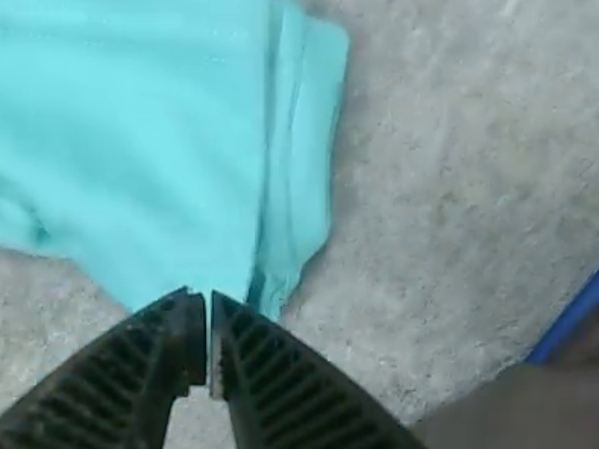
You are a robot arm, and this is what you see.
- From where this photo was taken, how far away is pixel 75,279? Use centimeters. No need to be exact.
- About 20 centimeters from the camera.
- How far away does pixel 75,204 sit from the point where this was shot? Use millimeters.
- The depth is 187 millimeters.
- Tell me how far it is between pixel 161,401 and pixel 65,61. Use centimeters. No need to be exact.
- I'd say 11 centimeters.
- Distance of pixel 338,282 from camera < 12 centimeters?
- No
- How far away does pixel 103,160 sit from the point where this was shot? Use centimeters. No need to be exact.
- Roughly 19 centimeters from the viewpoint.
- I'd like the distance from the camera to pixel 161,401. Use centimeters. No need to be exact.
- Roughly 11 centimeters.
